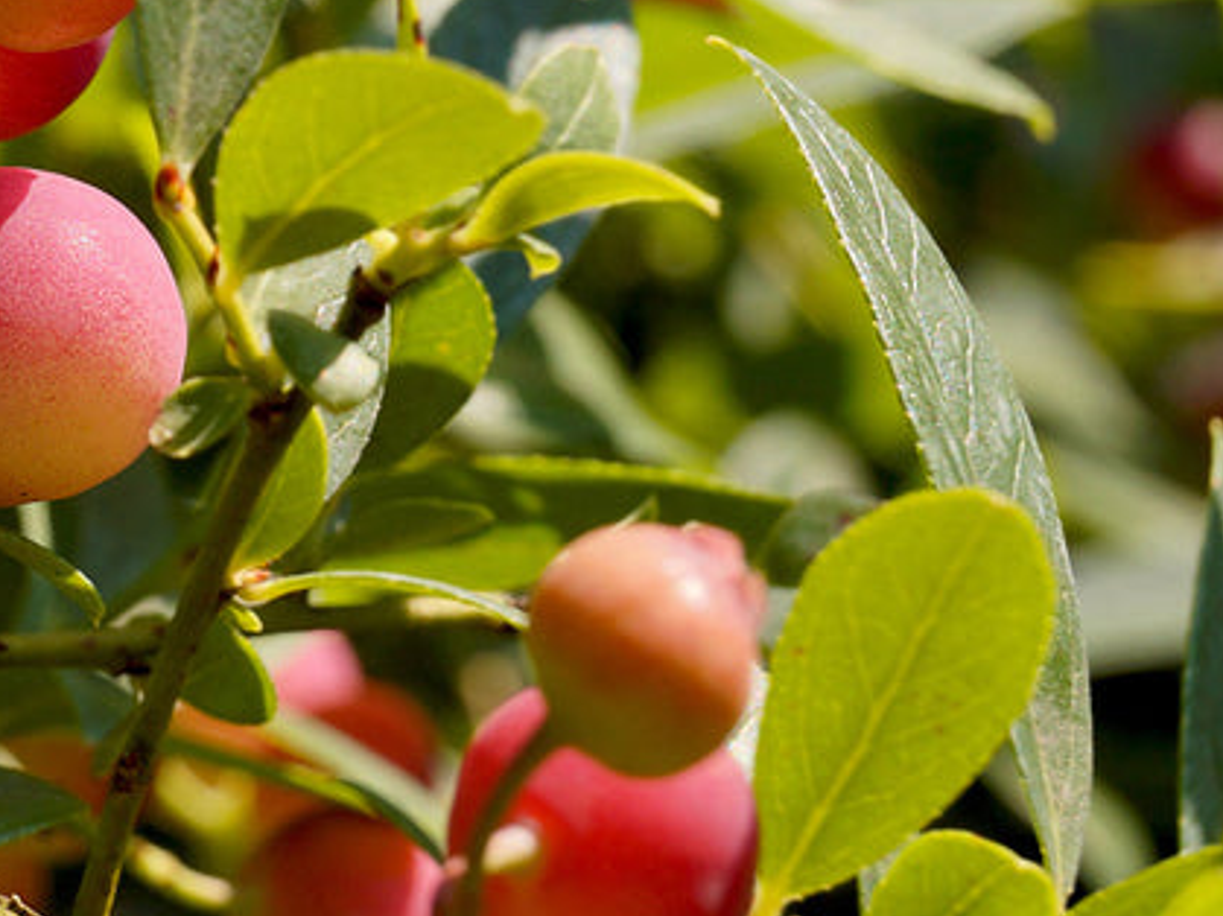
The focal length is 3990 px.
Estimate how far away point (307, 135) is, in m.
0.15
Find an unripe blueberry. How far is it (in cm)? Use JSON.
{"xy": [4, 336], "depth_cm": 15.1}
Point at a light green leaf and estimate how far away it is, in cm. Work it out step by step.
Pixel: (961, 436)
Opposite edges: (745, 56), (1072, 879)
Size in pixels = √((1072 - 745)² + (879 - 56)²) = 886 px
Real size ≈ 3.6 cm
Depth = focal length × real size / size in pixels = 3990 × 3.6 / 886 = 16.2 cm
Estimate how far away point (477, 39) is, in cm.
19.9
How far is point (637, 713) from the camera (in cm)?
14.4
